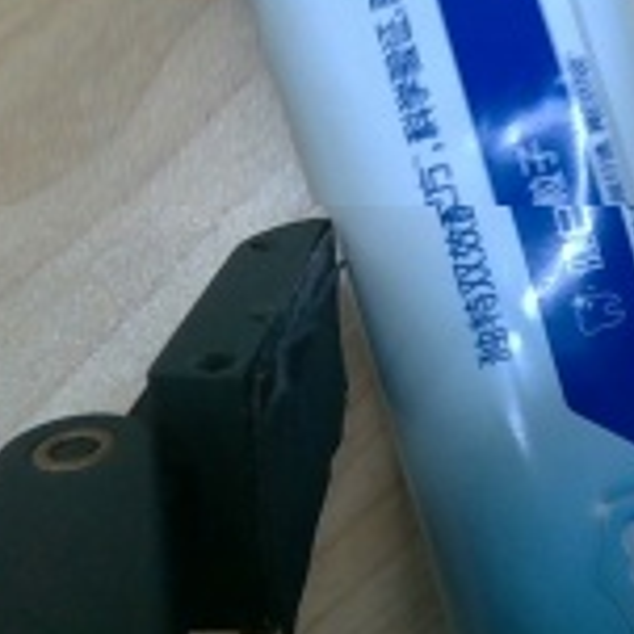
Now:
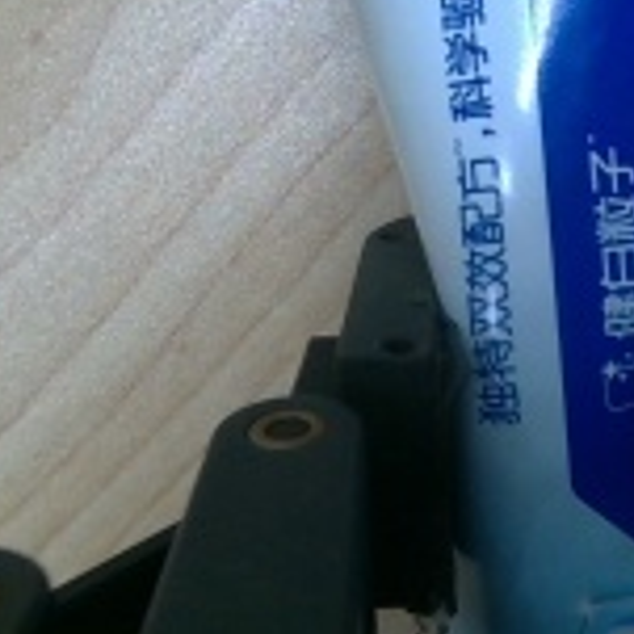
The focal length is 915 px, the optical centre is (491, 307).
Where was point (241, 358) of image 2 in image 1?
hidden
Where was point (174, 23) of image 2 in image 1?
[218, 57]
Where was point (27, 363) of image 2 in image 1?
[51, 356]
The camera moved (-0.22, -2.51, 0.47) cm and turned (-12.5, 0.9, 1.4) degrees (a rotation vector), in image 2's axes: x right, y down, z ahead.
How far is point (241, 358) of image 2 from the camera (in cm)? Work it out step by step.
In image 1: hidden, so can't triangulate
Depth by eye ~ 11.6 cm
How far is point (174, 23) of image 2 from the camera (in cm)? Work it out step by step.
In image 1: (218, 57)
Lens distortion: small
Without the rotation = (218, 57) rotated by (12.5, -0.9, -1.4) degrees = (168, -169)
Disparity in y = -169 - 23 = -192 px
Pixels from centre = -169 - 307 = -476 px
Depth = (focal length * move down - pixels from centre * move ahead) / disparity = (915 * (-2.51) - (-476) * 0.47) / (-192) = (-2296.65 - (-223.72)) / (-192) = -2072.93 / (-192) = 10.8 cm
